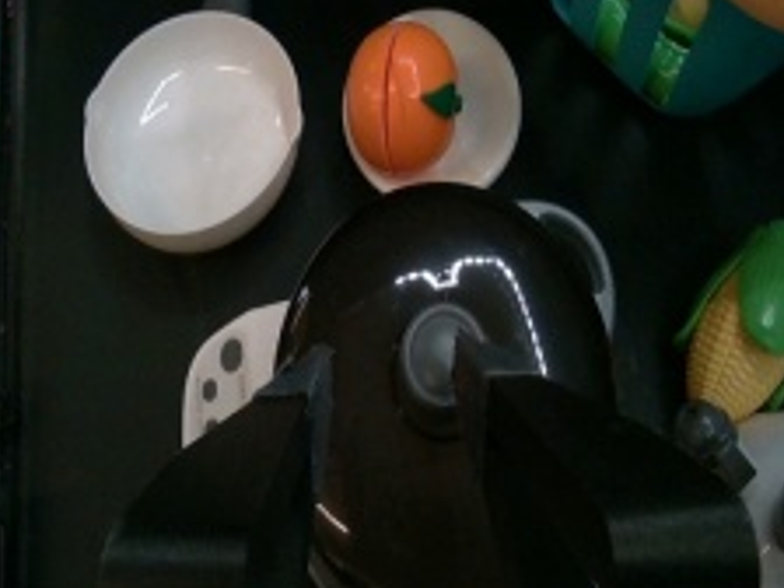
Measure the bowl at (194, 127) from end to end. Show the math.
Real size ≈ 12.0 cm
Edges: (119, 55), (270, 206)
Size in the image = √((270 − 119)² + (206 − 55)²) = 214 px
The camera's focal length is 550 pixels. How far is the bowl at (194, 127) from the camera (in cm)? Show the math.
Distance from the camera = focal length × real size ÷ size in the image = 550 × 12.0 ÷ 214 = 30.8 cm
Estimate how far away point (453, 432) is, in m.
0.170
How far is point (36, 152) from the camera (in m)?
0.348
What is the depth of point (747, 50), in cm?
24.8
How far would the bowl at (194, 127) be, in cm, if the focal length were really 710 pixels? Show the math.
Distance from the camera = focal length × real size ÷ size in the image = 710 × 12.0 ÷ 214 = 39.8 cm
